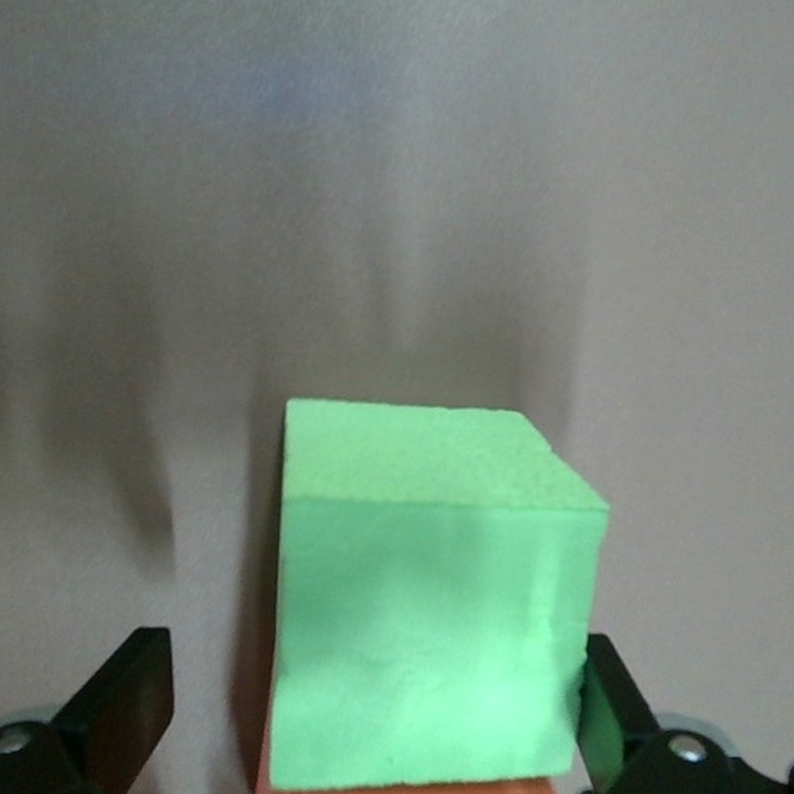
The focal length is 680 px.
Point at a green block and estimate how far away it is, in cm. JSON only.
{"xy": [431, 598], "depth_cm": 12.3}
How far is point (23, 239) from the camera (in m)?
0.15
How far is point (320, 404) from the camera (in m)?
0.17
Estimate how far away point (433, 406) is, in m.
0.17
